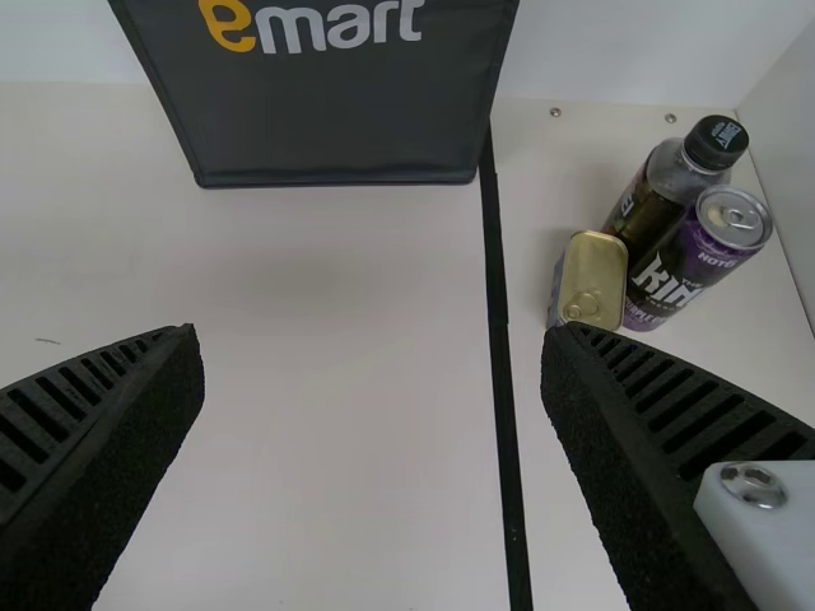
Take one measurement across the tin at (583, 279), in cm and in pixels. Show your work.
Real size ≈ 6.3 cm
Opposite edges: (554, 277), (626, 284)
Size in the image = sqrt((626 - 554)^2 + (284 - 277)^2) = 72 px
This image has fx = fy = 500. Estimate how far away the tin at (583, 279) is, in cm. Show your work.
Depth = focal length * real size / size in the image = 500 * 6.3 / 72 = 43.8 cm
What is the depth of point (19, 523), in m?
0.06
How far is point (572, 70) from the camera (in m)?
0.56
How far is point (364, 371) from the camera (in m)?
0.45
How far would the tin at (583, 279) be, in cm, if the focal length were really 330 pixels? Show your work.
Depth = focal length * real size / size in the image = 330 * 6.3 / 72 = 28.9 cm
